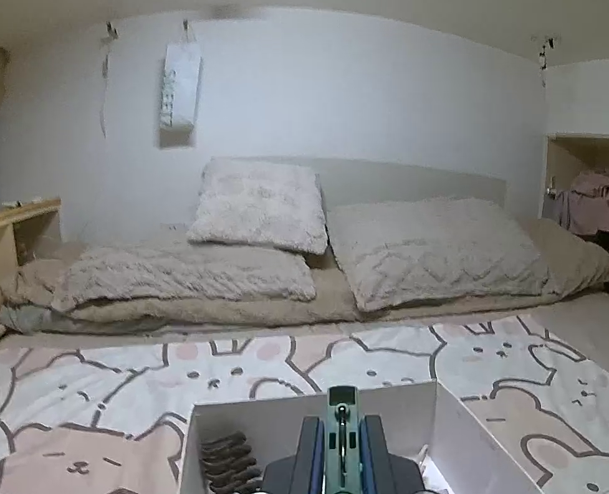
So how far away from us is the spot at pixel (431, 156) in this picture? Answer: 139.7cm
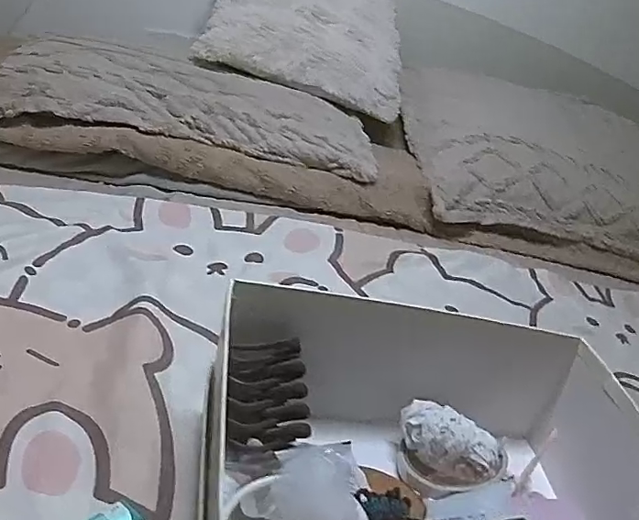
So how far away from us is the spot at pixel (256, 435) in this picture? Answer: 37.3cm
